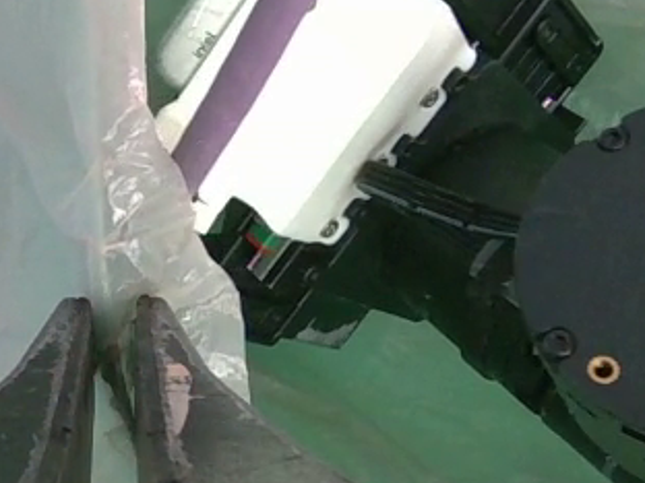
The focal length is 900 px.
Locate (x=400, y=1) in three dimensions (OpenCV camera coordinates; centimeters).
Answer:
(1.4, -4.7, 17.9)

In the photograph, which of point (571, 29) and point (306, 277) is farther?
point (571, 29)

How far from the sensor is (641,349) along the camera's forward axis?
14.5 cm

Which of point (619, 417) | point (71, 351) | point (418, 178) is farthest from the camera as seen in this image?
point (418, 178)

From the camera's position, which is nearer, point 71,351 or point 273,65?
point 71,351

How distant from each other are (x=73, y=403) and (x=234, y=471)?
0.028 metres

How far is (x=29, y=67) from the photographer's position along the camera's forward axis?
155 mm

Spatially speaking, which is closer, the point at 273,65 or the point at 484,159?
the point at 273,65

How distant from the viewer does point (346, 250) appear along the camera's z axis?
0.783ft

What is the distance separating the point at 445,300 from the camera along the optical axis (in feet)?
0.770

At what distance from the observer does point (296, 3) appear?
5.76 inches

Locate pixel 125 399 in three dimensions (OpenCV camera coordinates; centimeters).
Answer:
(-3.1, 2.5, 13.9)

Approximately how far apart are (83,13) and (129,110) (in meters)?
0.018

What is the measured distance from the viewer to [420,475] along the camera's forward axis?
0.295m

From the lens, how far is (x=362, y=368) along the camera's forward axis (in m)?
0.340

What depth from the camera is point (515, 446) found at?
30.0cm

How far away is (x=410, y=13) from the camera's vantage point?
0.180 m

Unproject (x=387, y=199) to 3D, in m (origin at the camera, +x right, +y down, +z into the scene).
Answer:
(0.014, -0.010, 0.221)

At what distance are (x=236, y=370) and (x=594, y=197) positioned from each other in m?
0.064

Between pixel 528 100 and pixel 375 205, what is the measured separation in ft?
0.162

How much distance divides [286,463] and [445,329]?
6.36 inches

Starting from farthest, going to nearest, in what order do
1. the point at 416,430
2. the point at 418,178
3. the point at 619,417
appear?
the point at 416,430 → the point at 418,178 → the point at 619,417

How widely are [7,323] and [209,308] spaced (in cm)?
5.6
